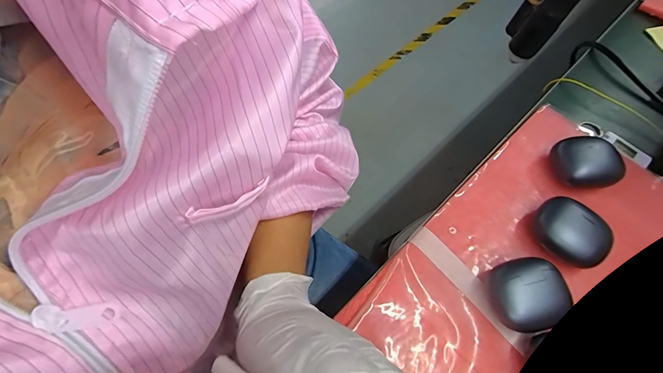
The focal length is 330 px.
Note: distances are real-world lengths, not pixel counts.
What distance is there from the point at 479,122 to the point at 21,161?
2446 millimetres

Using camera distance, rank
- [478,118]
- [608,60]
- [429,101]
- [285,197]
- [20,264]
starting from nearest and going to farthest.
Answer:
1. [20,264]
2. [285,197]
3. [608,60]
4. [478,118]
5. [429,101]

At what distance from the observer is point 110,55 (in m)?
0.095

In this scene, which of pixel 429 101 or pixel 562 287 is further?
pixel 429 101

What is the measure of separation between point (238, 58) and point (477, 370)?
10.12 inches

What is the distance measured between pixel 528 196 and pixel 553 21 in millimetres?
210

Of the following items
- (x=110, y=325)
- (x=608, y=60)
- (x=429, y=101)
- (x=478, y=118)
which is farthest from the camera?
(x=429, y=101)

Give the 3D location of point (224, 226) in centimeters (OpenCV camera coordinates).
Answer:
(-5.9, 2.2, 18.3)

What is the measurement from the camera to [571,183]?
11.99 inches

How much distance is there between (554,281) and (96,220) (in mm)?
286

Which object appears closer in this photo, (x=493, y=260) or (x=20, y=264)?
(x=20, y=264)

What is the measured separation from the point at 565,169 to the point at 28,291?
38.7cm

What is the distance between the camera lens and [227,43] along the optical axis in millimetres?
155

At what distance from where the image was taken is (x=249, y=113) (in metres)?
0.148

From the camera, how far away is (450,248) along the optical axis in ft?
0.929

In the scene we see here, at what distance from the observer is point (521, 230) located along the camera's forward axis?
287 millimetres

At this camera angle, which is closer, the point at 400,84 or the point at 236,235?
the point at 236,235

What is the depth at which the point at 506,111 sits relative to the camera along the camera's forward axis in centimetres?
213.6

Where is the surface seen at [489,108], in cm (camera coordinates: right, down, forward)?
(106.7, -52.5, 225.8)

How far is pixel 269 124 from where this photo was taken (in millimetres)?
151

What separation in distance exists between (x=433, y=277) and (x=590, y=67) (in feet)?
1.172

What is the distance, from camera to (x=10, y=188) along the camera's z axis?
141mm

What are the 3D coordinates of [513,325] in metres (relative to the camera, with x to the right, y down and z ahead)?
(0.132, 0.100, 0.242)
